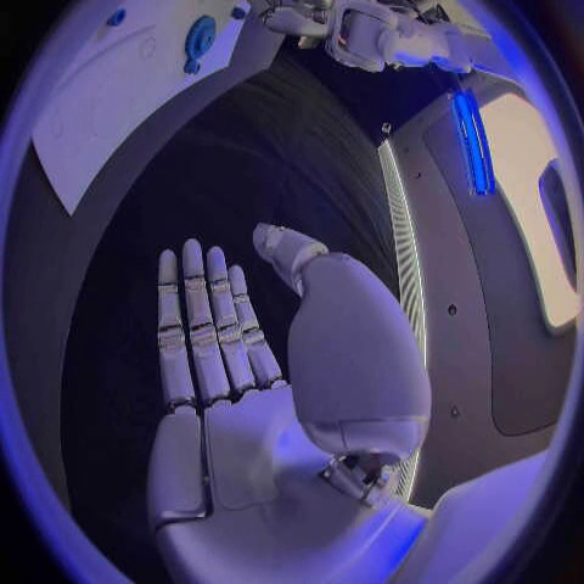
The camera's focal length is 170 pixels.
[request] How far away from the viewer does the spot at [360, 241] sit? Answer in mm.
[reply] 1069 mm
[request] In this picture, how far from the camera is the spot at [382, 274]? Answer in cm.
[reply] 115.0 cm
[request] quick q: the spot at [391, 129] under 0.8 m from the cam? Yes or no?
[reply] No
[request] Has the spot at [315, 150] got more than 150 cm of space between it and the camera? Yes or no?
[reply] No
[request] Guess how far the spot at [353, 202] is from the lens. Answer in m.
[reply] 1.129 m
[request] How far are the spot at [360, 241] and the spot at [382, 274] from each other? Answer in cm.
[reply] 29.6 cm
